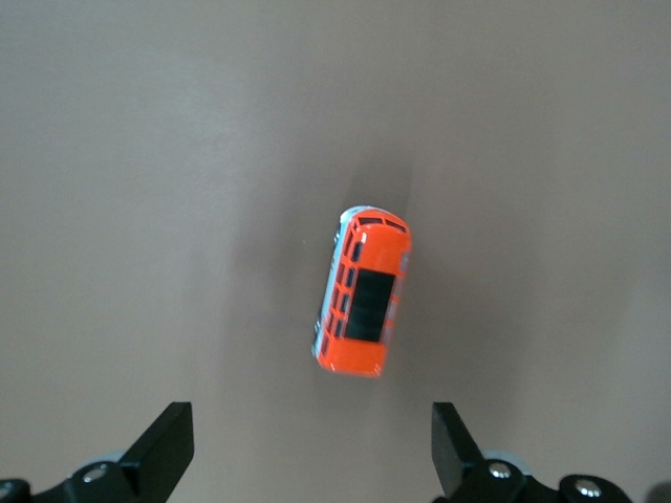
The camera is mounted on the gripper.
Euclidean distance pixel <79, 118> to pixel <571, 179> (millimeters) = 392
sensor-to-pixel <202, 356> distance (millimeters) = 316
distance from camera to pixel <571, 179> (millimeters) = 352
pixel <131, 305> distance from viewpoint (millimeters) = 302
pixel <79, 118> camera distance (millimeters) = 280
